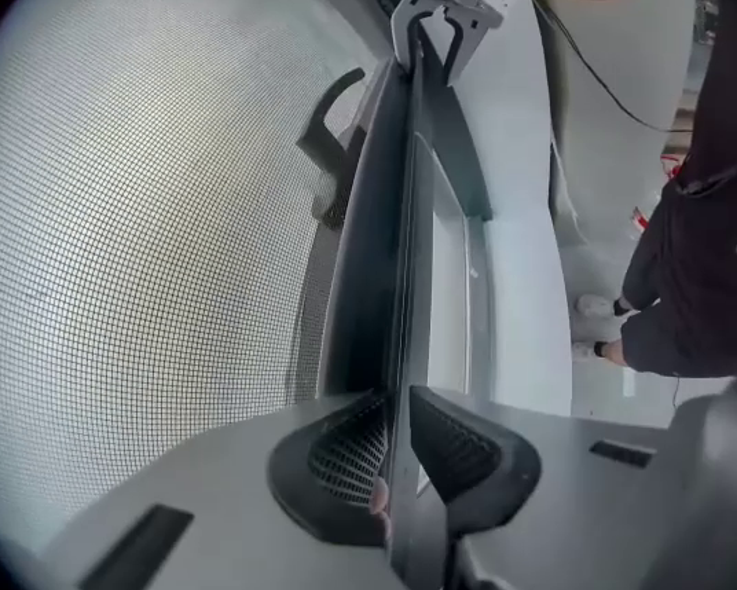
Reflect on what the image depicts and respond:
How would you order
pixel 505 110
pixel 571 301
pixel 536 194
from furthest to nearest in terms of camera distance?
pixel 571 301
pixel 536 194
pixel 505 110

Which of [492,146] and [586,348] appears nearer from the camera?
[492,146]

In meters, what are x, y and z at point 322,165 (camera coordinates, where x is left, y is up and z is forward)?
(0.042, 0.112, 0.164)

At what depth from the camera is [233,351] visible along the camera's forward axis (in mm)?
125

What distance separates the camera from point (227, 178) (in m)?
0.135

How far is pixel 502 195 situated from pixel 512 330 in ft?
1.717

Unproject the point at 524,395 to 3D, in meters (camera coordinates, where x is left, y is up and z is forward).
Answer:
(-0.507, -0.341, 0.536)

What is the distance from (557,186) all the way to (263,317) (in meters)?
0.946

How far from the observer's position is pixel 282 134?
0.151m

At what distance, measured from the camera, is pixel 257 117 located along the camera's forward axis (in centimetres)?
13.4

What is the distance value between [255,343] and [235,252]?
0.061m

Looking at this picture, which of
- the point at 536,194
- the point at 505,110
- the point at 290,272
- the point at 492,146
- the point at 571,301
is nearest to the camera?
the point at 290,272

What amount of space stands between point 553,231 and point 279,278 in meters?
0.925

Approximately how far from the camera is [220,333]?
0.131 m

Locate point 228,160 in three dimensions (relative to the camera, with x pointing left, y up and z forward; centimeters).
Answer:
(11.3, 10.4, 13.3)

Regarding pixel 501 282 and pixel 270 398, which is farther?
pixel 501 282

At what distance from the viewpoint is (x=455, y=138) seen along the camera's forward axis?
485mm

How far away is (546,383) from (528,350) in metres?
0.127

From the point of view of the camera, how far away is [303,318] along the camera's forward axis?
0.162 m

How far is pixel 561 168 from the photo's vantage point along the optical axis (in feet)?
1.457

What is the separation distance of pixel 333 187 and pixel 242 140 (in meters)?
0.082

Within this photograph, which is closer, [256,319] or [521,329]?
[256,319]

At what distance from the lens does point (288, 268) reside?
15.4cm
